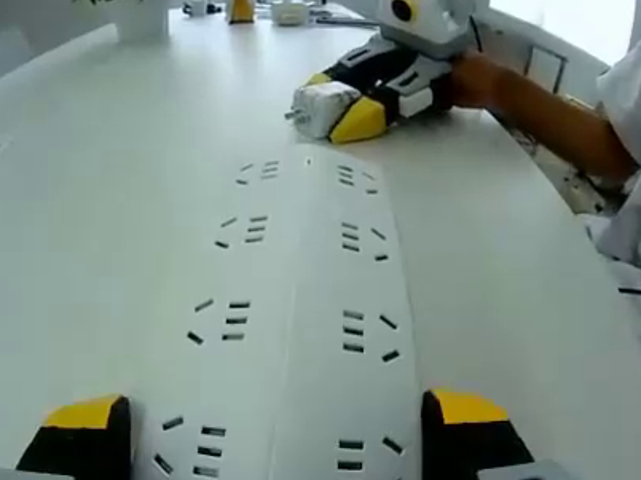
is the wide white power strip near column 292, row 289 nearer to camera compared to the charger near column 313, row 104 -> Yes.
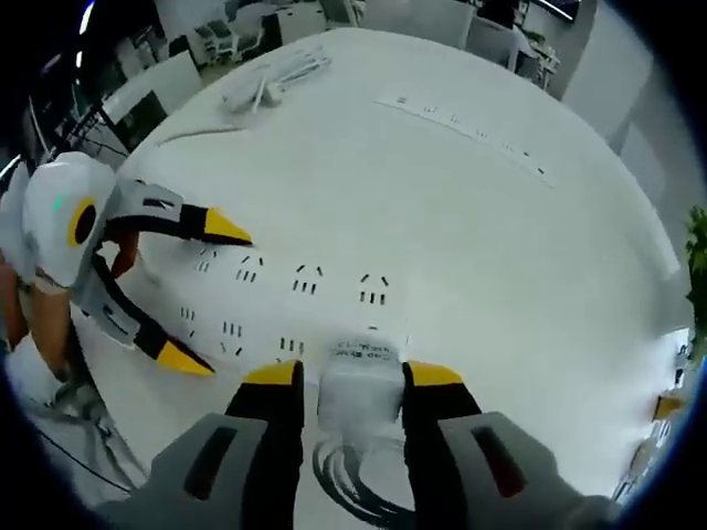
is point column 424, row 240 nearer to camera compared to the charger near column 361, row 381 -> No.
